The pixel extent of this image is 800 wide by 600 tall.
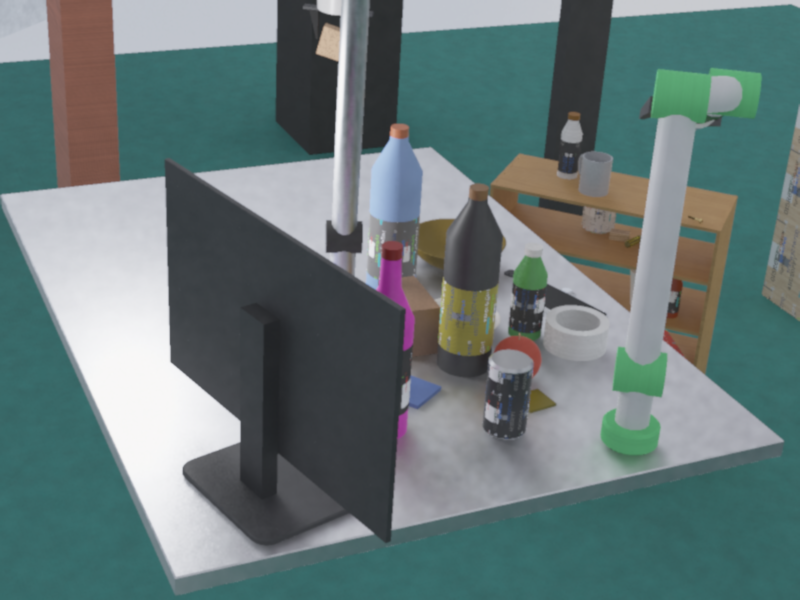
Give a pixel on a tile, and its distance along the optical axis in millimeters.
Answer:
(539,401), 2132 millimeters

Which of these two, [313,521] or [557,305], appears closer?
[313,521]

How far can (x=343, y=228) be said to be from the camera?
221.8 centimetres

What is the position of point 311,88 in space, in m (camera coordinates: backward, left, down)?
(-5.378, 0.347, -0.830)

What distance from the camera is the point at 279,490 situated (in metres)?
1.877

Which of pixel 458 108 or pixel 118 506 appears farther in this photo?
pixel 458 108

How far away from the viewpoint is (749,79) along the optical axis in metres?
1.969

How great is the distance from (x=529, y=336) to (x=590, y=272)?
4.672 feet

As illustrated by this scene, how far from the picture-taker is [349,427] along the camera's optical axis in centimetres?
168.1

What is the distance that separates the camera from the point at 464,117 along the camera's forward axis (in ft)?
19.709

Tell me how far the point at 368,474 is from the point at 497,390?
0.383 metres

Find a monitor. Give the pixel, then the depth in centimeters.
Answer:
(282, 368), 177.5 centimeters

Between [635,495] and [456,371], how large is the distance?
1490mm

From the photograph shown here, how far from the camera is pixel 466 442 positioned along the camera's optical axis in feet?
6.650

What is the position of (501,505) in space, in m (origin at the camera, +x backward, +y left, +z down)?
(-1.895, -0.140, 0.284)

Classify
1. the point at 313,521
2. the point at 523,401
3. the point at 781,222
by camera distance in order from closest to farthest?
the point at 313,521 < the point at 523,401 < the point at 781,222

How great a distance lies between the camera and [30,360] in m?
3.966

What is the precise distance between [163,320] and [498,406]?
0.630 m

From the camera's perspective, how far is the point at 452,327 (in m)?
2.162
